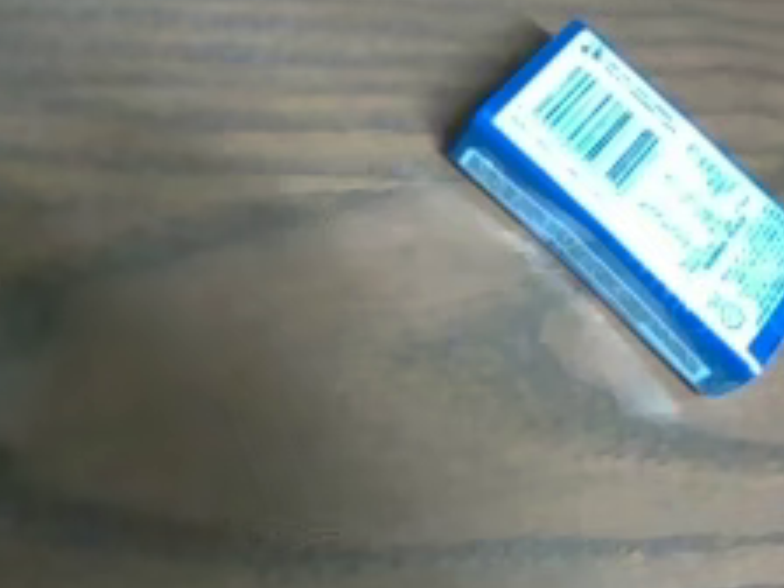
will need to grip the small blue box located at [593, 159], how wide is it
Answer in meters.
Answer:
0.039 meters.
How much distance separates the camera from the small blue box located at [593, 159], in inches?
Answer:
9.0 inches.
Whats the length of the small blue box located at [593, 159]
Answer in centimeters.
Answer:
7.5 centimeters.
